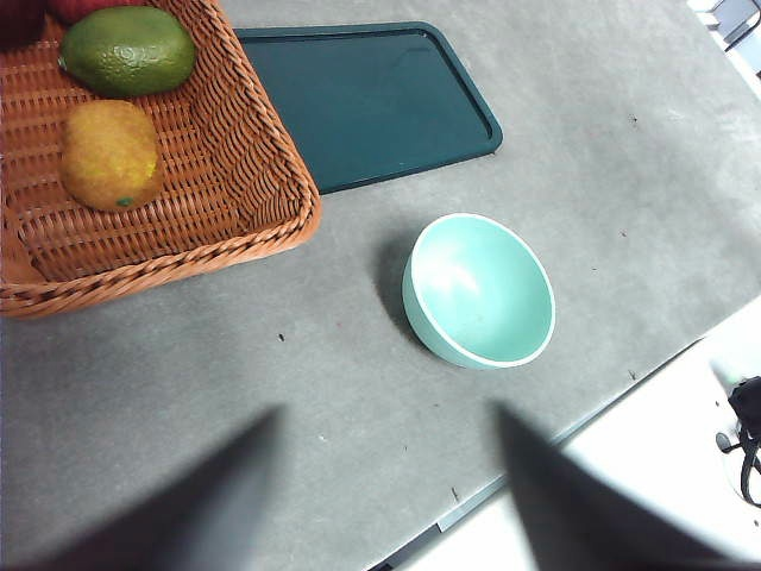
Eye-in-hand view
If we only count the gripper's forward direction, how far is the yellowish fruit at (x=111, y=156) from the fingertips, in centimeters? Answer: 20.7 centimeters.
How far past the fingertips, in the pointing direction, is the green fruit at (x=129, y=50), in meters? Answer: 0.266 meters.
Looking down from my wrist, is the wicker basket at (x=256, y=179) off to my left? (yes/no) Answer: Yes.
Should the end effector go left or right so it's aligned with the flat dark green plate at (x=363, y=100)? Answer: Left.
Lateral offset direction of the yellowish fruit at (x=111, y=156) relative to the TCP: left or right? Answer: Left.
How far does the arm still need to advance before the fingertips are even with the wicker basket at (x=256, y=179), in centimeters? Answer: 26.5 centimeters.
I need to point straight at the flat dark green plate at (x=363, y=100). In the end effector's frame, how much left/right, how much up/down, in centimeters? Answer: Left 2.5 centimeters, up 5.7 centimeters.
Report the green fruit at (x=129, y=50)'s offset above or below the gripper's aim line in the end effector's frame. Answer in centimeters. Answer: Up 9.1 centimeters.
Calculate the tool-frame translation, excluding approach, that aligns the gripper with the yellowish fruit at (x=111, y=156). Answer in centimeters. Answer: Left 15.8 centimeters, up 3.3 centimeters.
